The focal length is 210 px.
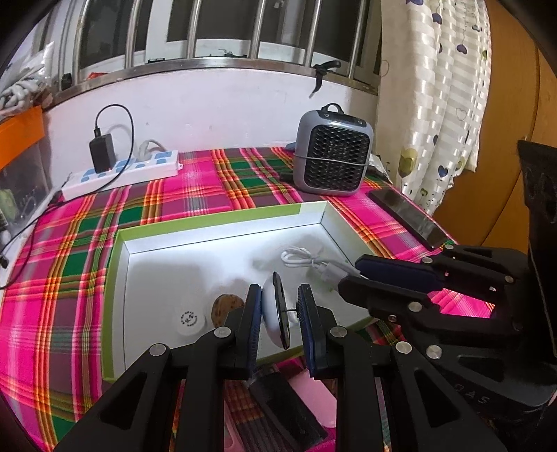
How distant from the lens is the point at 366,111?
51.6 centimetres

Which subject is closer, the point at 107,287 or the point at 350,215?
the point at 107,287

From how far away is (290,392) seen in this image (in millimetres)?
108

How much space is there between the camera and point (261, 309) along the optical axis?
0.349 feet

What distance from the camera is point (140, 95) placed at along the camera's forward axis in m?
0.296

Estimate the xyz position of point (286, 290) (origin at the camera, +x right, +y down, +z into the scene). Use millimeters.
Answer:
(7, 50, 191)

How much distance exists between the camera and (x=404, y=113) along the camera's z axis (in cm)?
35.0

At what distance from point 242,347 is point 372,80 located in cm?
76.0

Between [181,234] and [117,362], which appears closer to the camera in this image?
[117,362]

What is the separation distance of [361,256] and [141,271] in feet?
0.643

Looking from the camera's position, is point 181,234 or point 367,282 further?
point 181,234

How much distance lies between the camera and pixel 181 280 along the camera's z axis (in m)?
0.181

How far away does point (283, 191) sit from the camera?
0.326 m

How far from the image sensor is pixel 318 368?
6.3 cm

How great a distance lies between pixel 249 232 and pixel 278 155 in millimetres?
278

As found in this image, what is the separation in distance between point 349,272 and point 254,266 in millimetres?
106

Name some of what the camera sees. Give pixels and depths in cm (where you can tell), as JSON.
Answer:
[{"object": "white cap", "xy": [188, 318], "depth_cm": 13.6}, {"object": "green-edged white box", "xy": [223, 226], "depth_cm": 21.7}, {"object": "walnut", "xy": [226, 306]}, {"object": "round white-and-black disc", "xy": [275, 309], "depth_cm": 10.2}]

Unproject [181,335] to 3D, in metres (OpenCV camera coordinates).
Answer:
(-0.068, 0.069, 0.128)
